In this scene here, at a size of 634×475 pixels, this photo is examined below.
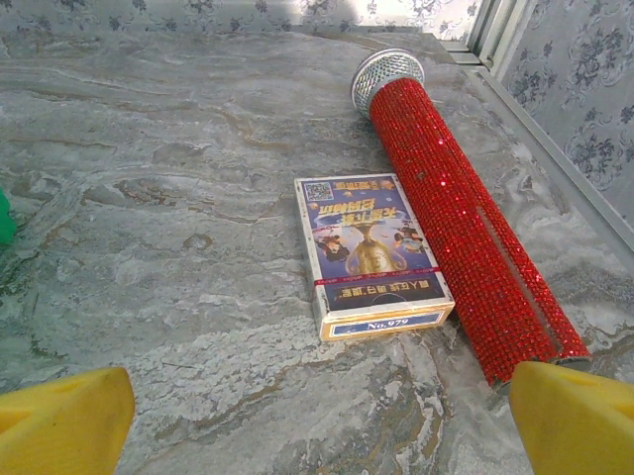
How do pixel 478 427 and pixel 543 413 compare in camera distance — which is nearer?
pixel 543 413

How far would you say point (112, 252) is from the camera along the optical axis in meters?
0.195

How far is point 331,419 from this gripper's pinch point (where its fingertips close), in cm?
6.9

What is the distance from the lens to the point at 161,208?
0.713ft

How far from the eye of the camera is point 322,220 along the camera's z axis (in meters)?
0.196

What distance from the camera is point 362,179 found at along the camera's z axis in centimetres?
21.8

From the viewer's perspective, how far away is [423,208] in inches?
7.74

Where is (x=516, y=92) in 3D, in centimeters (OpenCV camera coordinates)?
(21.7, -16.0, 42.1)

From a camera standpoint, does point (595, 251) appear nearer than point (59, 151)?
Yes

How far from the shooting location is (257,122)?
0.278m

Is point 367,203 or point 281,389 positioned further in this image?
point 367,203

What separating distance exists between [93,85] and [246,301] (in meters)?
0.230

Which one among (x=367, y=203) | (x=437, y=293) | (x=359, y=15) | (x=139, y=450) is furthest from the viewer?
(x=359, y=15)

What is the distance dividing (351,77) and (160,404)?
285mm

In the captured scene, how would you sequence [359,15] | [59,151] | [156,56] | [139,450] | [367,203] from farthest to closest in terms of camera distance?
1. [359,15]
2. [156,56]
3. [59,151]
4. [367,203]
5. [139,450]

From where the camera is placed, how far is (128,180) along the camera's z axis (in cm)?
23.0

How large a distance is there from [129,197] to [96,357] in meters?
0.096

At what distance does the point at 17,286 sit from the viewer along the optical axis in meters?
0.179

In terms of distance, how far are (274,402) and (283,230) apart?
9.2cm

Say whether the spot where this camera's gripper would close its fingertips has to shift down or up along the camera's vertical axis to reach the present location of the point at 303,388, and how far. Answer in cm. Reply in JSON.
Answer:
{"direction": "down", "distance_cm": 2.7}

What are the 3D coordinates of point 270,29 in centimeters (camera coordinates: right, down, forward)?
(-5.0, -21.9, 40.3)

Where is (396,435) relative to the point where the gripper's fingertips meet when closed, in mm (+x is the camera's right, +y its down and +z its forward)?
(29, 42, 57)

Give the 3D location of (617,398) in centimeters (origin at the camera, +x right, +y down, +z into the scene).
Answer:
(5.5, 3.0, 7.1)

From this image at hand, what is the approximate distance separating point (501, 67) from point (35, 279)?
0.471 m

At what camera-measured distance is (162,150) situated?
250 millimetres

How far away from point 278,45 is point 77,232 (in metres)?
0.254

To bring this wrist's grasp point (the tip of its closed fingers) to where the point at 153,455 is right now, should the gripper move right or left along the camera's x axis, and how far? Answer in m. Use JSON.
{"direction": "left", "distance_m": 0.061}
